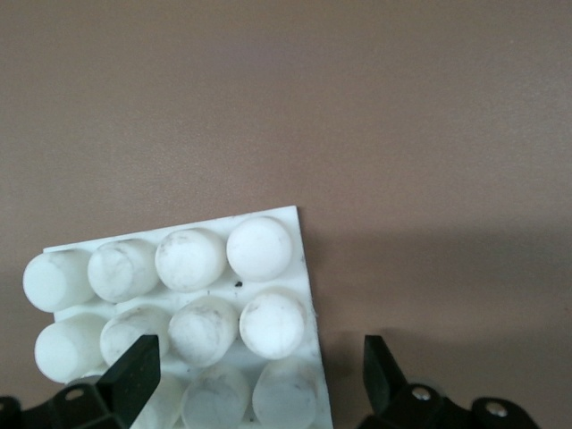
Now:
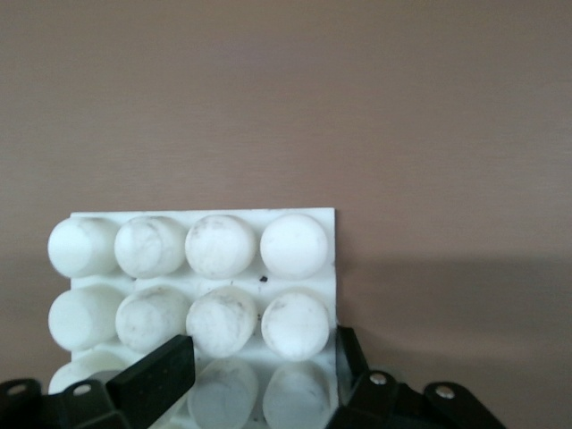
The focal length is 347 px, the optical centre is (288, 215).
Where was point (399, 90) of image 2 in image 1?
[273, 96]
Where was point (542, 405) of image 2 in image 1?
[431, 378]
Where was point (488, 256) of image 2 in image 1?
[370, 246]
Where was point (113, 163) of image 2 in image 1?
[17, 193]
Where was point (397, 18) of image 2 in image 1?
[263, 27]
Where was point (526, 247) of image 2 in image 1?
[404, 233]
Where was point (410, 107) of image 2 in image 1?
[284, 111]
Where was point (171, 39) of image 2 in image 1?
[57, 68]
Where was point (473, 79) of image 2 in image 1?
[339, 79]
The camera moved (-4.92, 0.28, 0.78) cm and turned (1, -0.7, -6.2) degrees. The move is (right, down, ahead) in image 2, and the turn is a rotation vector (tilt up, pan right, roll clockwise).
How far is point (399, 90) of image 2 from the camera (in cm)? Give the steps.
Same point in image 1: (273, 96)
Lens distortion: small
With the camera's turn undone = (273, 96) rotated by (-1, 0.7, 6.2) degrees = (290, 102)
Shift in x = 290 − 399 = -109 px
Pixels from centre = 290 − 288 = 2 px
Depth = (focal length × move right − pixels from centre × move ahead) ÷ shift = (347 × (-4.92) − 2 × 0.78) ÷ (-109) = (-1707.24 − 1.56) ÷ (-109) = -1708.8 ÷ (-109) = 15.7 cm
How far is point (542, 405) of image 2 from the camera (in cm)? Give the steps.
Same point in image 1: (431, 378)
Lens distortion: small
With the camera's turn undone = (431, 378) rotated by (-1, 0.7, 6.2) degrees = (418, 401)
Shift in x = 418 − 542 = -124 px
Pixels from centre = 418 − 288 = 130 px
Depth = (focal length × move right − pixels from centre × move ahead) ÷ shift = (347 × (-4.92) − 130 × 0.78) ÷ (-124) = (-1707.24 − 101.4) ÷ (-124) = -1808.64 ÷ (-124) = 14.6 cm
